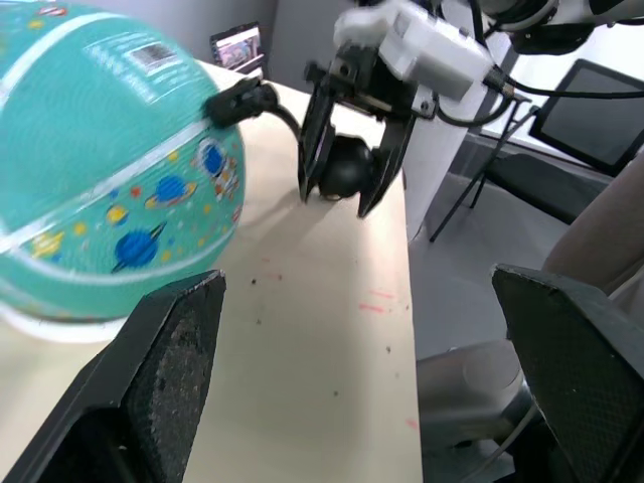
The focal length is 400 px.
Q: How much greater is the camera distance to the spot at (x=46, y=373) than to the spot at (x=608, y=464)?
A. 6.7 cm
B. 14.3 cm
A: B.
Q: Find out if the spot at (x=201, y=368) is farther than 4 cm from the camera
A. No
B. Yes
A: B.
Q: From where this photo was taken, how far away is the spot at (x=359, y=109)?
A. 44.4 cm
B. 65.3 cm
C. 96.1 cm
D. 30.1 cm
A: D.
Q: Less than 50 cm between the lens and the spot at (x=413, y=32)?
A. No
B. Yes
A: B.
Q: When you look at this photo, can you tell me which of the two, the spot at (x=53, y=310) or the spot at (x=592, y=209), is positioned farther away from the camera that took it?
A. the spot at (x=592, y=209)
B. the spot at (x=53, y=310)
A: A.
